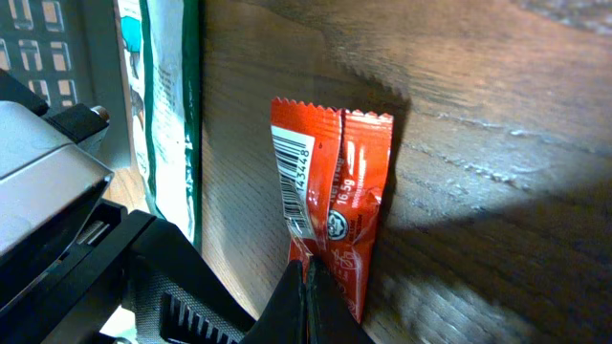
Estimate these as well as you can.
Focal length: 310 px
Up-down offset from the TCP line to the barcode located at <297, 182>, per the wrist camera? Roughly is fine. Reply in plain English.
Estimate: 3 centimeters up.
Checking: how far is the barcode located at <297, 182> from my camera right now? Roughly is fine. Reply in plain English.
It's about 9 centimeters away.
